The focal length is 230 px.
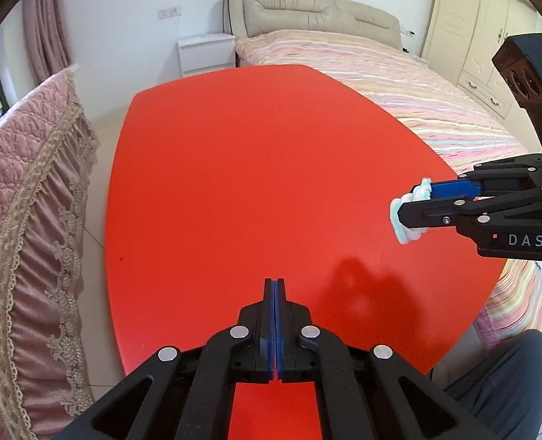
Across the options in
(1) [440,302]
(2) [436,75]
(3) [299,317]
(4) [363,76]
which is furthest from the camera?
(2) [436,75]

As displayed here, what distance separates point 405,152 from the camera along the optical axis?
32.2cm

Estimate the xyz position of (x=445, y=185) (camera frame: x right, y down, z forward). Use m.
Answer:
(0.129, -0.027, 0.132)

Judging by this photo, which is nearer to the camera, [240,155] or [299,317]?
[299,317]

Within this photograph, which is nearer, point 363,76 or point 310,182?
point 310,182

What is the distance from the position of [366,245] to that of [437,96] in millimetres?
1145

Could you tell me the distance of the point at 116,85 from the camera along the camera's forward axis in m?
1.214

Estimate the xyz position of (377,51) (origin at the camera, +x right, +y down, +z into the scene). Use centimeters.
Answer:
(73.8, -119.7, 114.9)

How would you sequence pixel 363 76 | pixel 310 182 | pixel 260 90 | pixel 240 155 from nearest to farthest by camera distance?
pixel 310 182 < pixel 240 155 < pixel 260 90 < pixel 363 76

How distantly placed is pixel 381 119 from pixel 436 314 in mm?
371

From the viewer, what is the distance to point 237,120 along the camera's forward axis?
34.6cm

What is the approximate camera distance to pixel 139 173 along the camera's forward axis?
26.8cm

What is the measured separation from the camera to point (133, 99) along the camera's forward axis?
17.40 inches

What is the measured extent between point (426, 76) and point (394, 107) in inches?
42.90

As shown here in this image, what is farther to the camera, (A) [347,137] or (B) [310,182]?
(A) [347,137]

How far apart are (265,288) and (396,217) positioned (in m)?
0.109

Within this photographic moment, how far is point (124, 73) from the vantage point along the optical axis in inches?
46.53

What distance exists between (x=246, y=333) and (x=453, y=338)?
0.709 feet

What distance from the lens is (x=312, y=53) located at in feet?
3.053

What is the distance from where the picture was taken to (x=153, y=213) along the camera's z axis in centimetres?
22.8

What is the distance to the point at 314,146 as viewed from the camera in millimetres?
307

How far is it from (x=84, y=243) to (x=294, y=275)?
0.486 m

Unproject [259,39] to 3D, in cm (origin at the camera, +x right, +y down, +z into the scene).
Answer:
(-7.6, -109.5, 106.4)
